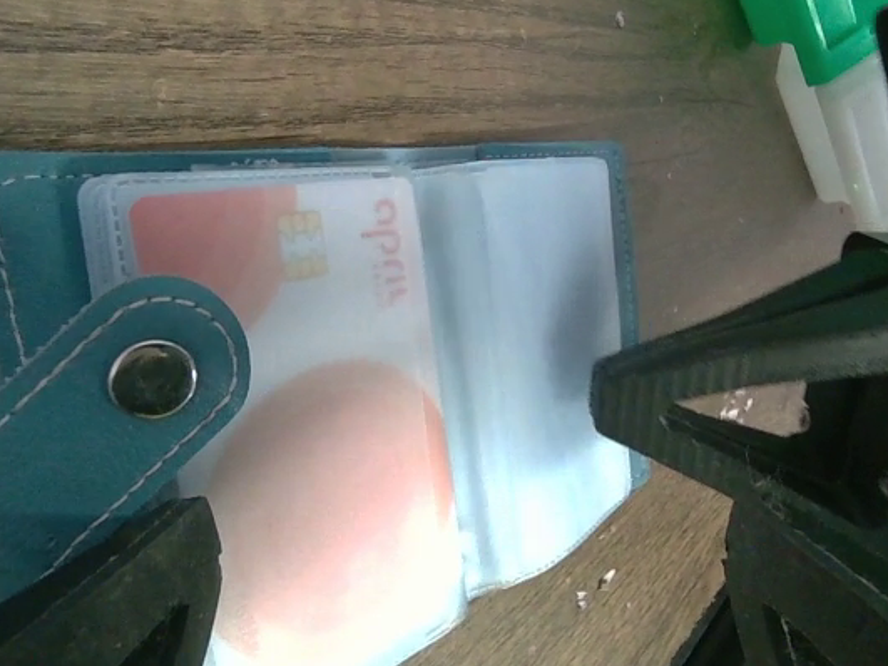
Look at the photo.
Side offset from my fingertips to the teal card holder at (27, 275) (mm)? 60mm to the left
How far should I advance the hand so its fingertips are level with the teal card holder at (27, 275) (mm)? 9mm
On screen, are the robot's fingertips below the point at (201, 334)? yes
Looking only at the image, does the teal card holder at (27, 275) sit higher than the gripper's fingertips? yes
